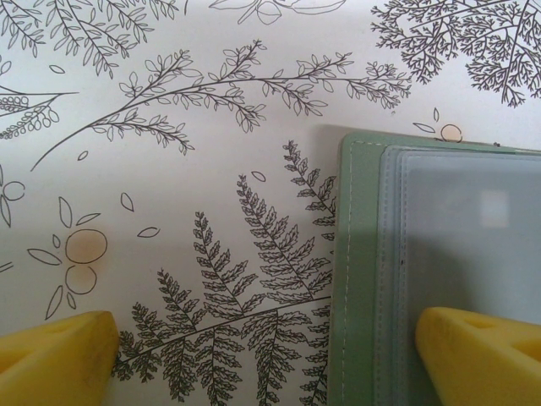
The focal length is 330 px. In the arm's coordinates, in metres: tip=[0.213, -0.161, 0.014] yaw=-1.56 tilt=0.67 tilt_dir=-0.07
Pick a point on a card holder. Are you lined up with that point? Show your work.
Card holder: pixel (359, 280)
Spot straight below the gripper: (278, 321)
Offset right in the picture ≈ 0.023 m
Offset up in the picture ≈ 0.012 m
Picture right, in the arm's axes = (cos(yaw), sin(yaw)) = (cos(-1.56), sin(-1.56)) = (0.011, -1.000)
Picture up, in the arm's axes = (-sin(yaw), cos(yaw)) = (1.000, 0.011)
Move = offset right × picture right + offset up × picture up = 0.023 × (0.011, -1.000) + 0.012 × (1.000, 0.011) = (0.012, -0.023) m
Goal = tip + move = (0.213, -0.161) + (0.012, -0.023) = (0.225, -0.184) m
Distance to move = √(0.012² + (-0.023)²) = 0.026 m
Lined up (within 0.02 m)? 0.026 ≥ 0.02, so no
